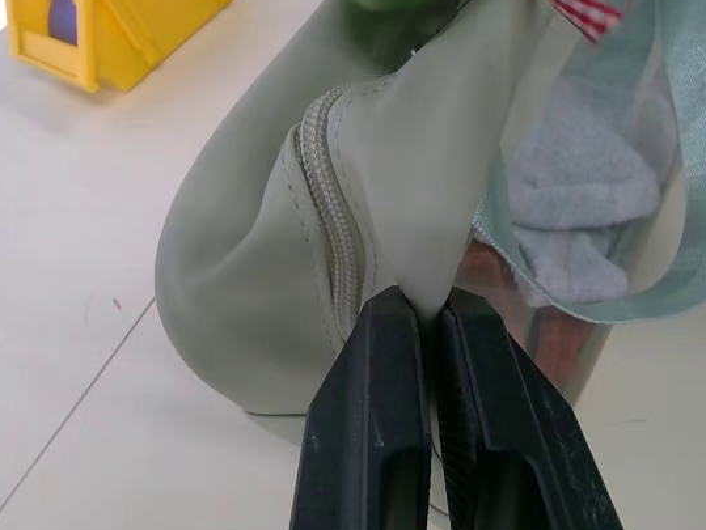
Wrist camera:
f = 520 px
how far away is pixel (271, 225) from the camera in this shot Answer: 4.4 inches.
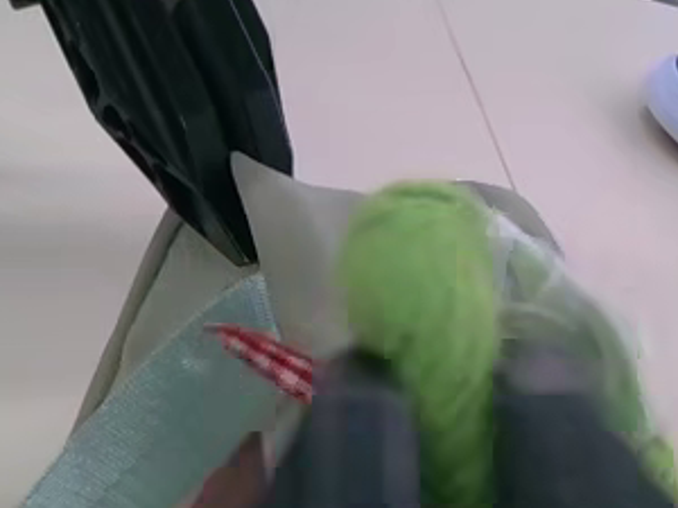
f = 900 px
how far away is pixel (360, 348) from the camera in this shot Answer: 3.2 inches.
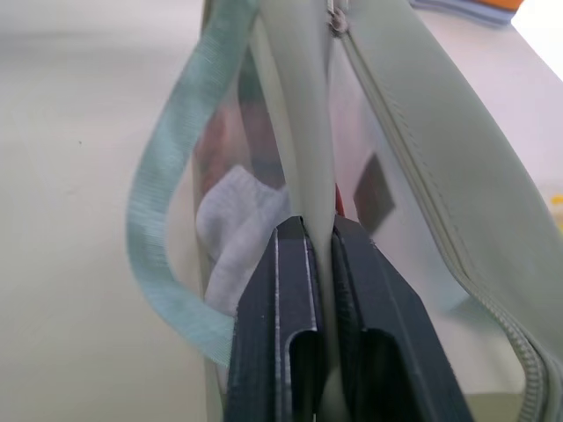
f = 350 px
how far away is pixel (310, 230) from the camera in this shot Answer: 3.1 inches.
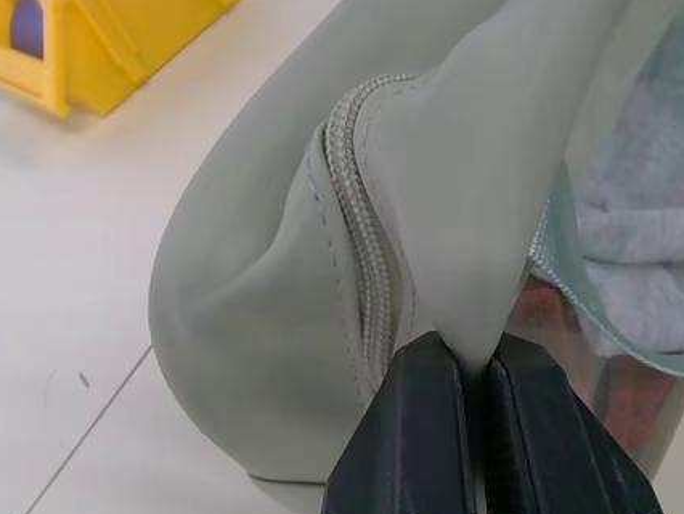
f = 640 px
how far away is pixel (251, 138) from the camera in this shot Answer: 5.0 inches.
